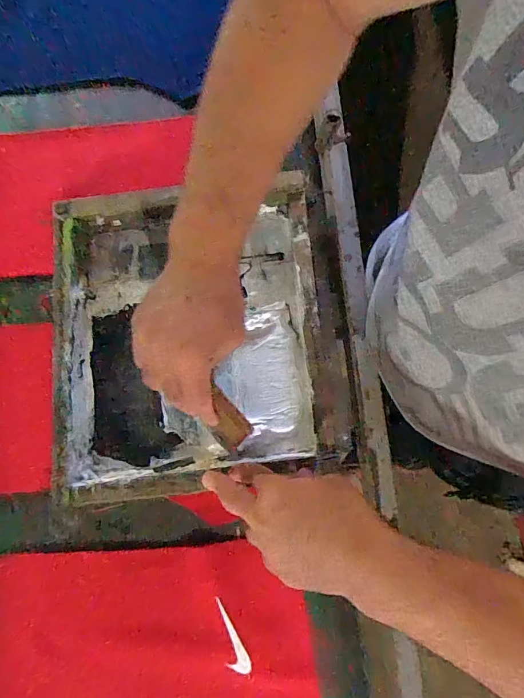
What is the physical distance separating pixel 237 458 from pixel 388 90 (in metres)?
0.39

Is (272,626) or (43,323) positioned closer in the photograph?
(272,626)

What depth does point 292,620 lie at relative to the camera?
460 mm

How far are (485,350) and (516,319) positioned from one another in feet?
0.12

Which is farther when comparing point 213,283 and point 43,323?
point 43,323

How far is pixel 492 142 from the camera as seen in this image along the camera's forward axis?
231mm

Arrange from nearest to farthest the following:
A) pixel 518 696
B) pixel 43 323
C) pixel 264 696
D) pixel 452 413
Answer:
1. pixel 518 696
2. pixel 452 413
3. pixel 264 696
4. pixel 43 323

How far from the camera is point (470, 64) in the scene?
0.731ft

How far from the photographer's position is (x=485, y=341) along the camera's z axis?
0.29m

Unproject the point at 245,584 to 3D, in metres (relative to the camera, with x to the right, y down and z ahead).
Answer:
(-0.020, 0.274, 0.481)

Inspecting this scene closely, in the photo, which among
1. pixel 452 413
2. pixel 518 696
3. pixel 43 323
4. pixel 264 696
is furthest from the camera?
pixel 43 323

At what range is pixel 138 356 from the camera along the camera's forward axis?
372 millimetres

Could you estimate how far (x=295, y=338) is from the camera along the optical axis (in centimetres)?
48.9

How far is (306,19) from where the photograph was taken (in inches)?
12.60

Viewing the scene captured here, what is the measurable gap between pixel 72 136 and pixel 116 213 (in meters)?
0.15

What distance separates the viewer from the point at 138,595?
18.42 inches

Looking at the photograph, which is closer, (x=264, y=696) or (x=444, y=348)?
(x=444, y=348)

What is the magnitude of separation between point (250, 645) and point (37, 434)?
1.126ft

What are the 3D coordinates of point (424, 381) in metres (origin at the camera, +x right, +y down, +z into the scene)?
(0.143, 0.029, 0.366)

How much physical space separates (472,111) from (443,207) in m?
0.06

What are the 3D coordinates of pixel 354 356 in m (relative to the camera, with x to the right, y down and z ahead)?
(0.113, 0.009, 0.504)

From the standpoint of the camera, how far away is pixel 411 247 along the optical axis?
0.32 meters
